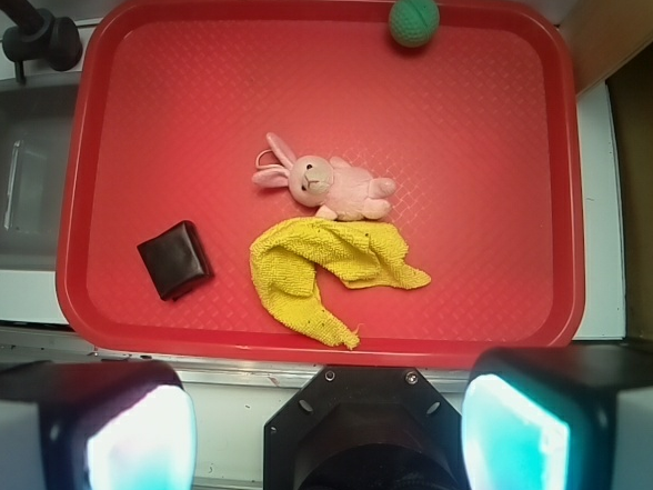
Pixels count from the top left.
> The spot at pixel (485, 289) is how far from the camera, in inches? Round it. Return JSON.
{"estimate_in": 11}
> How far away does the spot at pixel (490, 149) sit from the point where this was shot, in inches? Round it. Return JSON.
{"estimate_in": 12}
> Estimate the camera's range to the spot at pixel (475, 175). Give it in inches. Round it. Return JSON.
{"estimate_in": 12}
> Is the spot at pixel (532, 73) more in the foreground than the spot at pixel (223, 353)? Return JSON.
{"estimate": false}
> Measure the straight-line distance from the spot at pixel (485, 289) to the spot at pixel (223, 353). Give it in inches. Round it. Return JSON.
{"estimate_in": 8}
